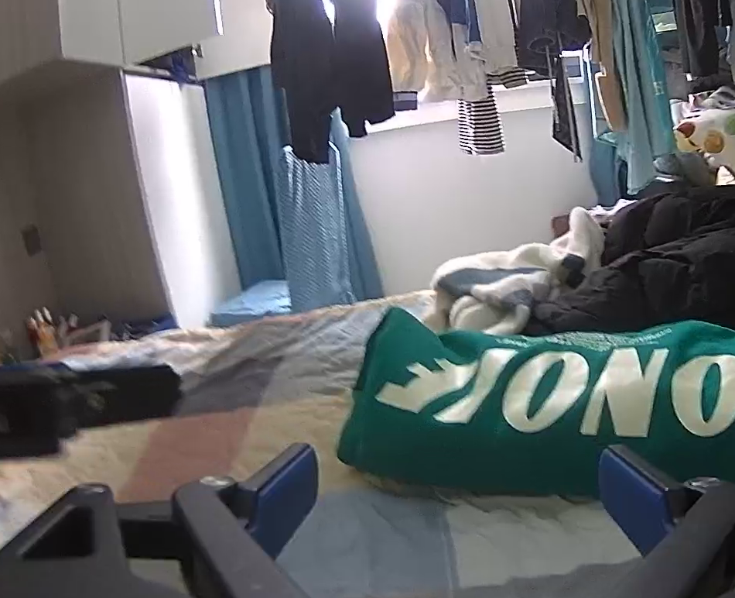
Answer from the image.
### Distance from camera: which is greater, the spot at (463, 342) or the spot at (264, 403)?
the spot at (264, 403)

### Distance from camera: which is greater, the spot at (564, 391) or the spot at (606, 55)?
the spot at (606, 55)

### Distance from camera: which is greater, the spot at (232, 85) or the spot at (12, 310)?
the spot at (232, 85)

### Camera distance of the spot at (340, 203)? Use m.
2.04 meters

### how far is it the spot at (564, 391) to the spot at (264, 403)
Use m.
0.49 meters

